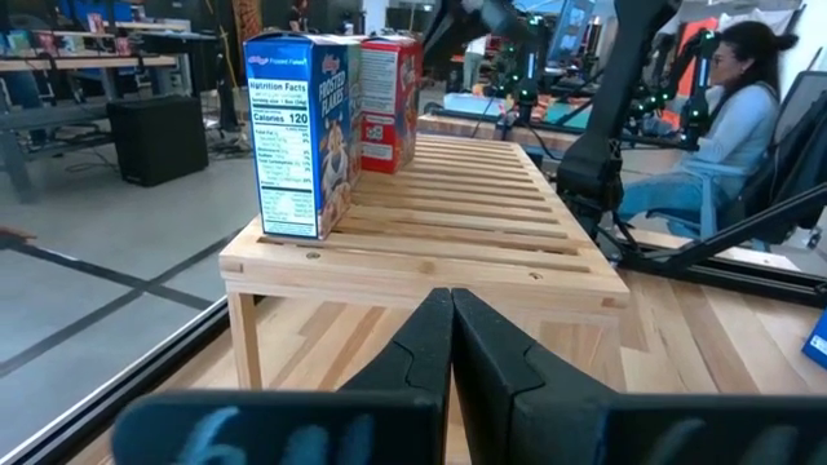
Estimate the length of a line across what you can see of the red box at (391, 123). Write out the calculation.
Actual size ≈ 12.2 cm
Endpoints: (391, 36), (391, 172)
Apparent size = 172 - 36 = 136 px
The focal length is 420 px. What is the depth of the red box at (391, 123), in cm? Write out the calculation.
Depth = focal length · actual size / apparent size = 420 · 12.2 / 136 = 37.7 cm
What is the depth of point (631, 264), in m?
0.643
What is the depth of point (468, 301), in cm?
9.6
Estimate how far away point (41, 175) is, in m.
3.080
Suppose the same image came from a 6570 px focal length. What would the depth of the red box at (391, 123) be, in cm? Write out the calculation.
Depth = focal length · actual size / apparent size = 6570 · 12.2 / 136 = 589.4 cm
